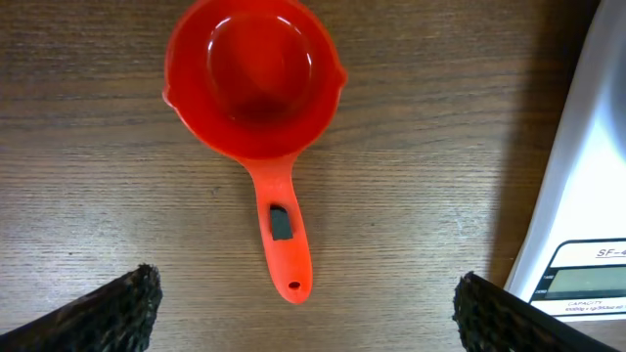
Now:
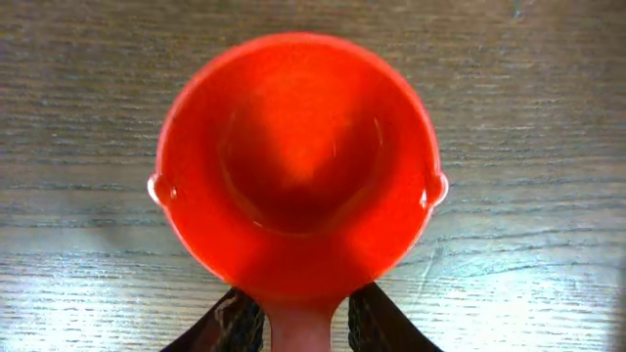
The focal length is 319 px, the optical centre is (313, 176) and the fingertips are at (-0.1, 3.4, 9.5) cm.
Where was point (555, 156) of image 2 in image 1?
[455, 58]
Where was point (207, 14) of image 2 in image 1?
out of view
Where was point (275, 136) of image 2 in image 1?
[242, 56]
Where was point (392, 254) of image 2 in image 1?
[319, 128]
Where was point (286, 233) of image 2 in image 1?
[253, 123]
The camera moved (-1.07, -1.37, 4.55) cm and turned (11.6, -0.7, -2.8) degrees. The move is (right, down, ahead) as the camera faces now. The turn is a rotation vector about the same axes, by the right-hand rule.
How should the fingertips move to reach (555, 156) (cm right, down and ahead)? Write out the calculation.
Match in image 1: (455, 58)
Lens distortion: small
With the camera's turn undone = (455, 58) rotated by (-11.6, 0.7, 2.8) degrees = (456, 133)
Parallax in x = 456 − 555 = -99 px
Pixels from centre = 456 − 313 = 143 px
Depth = (focal length × move right − pixels from centre × move ahead) ÷ parallax = (319 × (-1.07) − 143 × 4.55) ÷ (-99) = (-341.33 − 650.65) ÷ (-99) = -991.98 ÷ (-99) = 10.0 cm
Right of the camera = (x − centre x) × depth ÷ focal length = (555 − 313) × 10.0 ÷ 319 = 7.6 cm
Down from the camera = (y − centre y) × depth ÷ focal length = (156 − 176) × 10.0 ÷ 319 = -0.6 cm
From the fingertips = (right, down, depth) − fingertips = (7.6, -0.6, 10.0) − (-0.1, 3.4, 9.5) = (7.7, -4.0, 0.5) cm
Between the fingers? no
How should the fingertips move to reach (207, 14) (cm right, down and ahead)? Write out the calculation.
Match in image 1: out of view, so can't triangulate
Depth by eye ≈ 8.9 cm
Right of the camera = (x − centre x) × depth ÷ focal length = (207 − 313) × 8.9 ÷ 319 = -3.0 cm
Down from the camera = (y − centre y) × depth ÷ focal length = (14 − 176) × 8.9 ÷ 319 = -4.5 cm
From the fingertips = (right, down, depth) − fingertips = (-3.0, -4.5, 8.9) − (-0.1, 3.4, 9.5) = (-2.9, -7.9, -0.6) cm
Between the fingers? no
